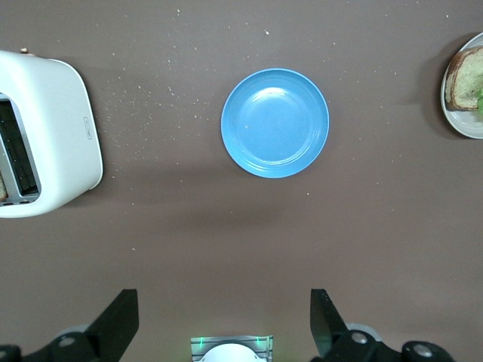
Question: If you want to line up with the toaster near (50, 158), is it a left or a right move?
Answer: Left for the toaster near (50, 158).

Question: How far would the fingers have to move in a straight line to touch the blue plate near (275, 112)?
Answer: Around 432 millimeters, I'd say.

Question: Along the gripper's forward direction, how far do the fingertips have left to the toaster near (50, 158)?
Answer: Around 236 millimeters forward.

Question: In this camera frame, is the toaster near (50, 158) above or below where the gripper is pointing, i.e. should it move up or down?
Answer: Up, toward the toaster near (50, 158).

